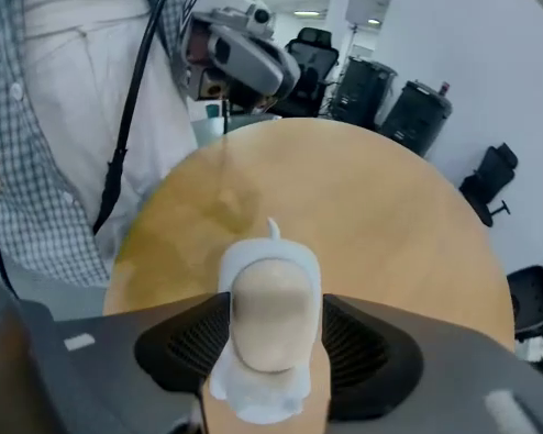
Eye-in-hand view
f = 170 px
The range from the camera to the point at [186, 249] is 18.8 cm.
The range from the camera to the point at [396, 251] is 22.4 cm.
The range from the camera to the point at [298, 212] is 24.1 cm.
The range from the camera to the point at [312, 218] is 23.9 cm.
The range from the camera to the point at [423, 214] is 28.6 cm.
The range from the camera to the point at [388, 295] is 18.3 cm.
